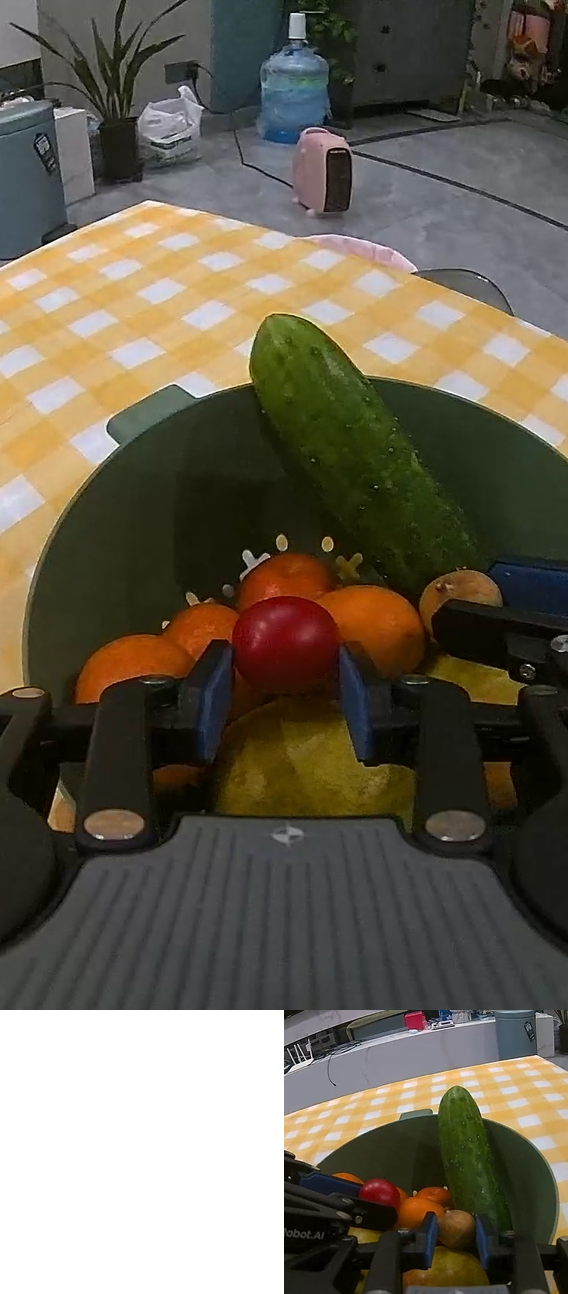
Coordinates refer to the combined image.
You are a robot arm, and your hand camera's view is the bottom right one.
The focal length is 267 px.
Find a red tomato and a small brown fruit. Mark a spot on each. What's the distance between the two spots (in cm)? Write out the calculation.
Red tomato: at (380, 1192), depth ≈ 17.9 cm
Small brown fruit: at (456, 1229), depth ≈ 14.6 cm
Offset across the image ≈ 5.6 cm
Depth offset = 17.9 - 14.6 = 3.3 cm
Straight-line distance = sqrt(offset across the image^2 + depth offset^2) = sqrt(5.6^2 + 3.3^2) = 6.5 cm
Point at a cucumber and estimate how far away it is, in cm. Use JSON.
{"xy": [468, 1160], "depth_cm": 18.7}
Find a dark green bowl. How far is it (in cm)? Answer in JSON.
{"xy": [535, 1166], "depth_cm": 18.4}
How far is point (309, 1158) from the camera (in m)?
0.381
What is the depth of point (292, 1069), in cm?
159.8
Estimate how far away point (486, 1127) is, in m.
0.223
